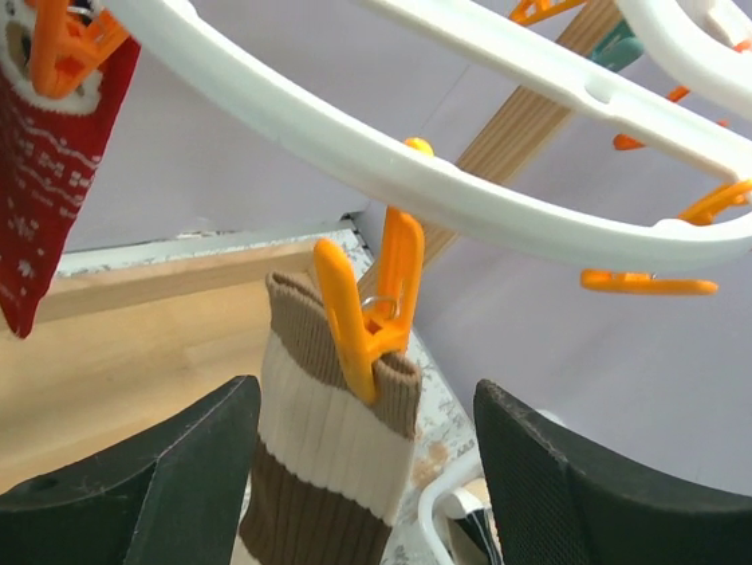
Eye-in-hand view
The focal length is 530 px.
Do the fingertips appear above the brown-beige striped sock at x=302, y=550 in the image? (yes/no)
yes

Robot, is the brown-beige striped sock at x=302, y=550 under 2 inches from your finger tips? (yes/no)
no

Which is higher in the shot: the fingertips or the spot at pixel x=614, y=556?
the fingertips

